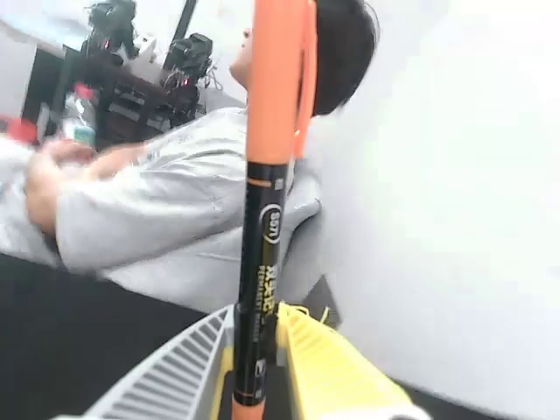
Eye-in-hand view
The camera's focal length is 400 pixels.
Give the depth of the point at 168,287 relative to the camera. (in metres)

0.523 metres or so.

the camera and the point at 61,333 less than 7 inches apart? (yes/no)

No.

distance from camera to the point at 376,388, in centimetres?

Roughly 8.5 centimetres from the viewpoint.

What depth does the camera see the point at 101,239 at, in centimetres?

It's roughly 51.2 centimetres from the lens.

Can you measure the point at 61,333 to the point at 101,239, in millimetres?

roughly 160 millimetres

